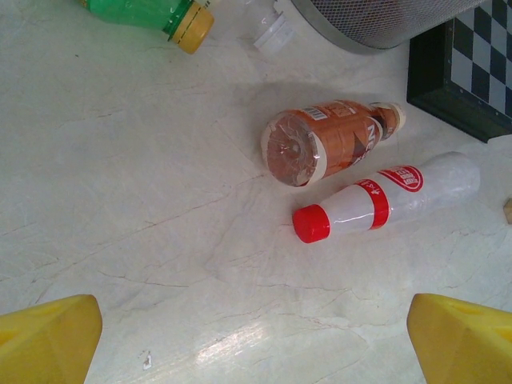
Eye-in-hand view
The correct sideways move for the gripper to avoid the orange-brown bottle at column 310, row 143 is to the left.
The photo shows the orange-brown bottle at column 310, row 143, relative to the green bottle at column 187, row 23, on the right.
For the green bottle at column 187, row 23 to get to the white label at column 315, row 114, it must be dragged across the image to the right.
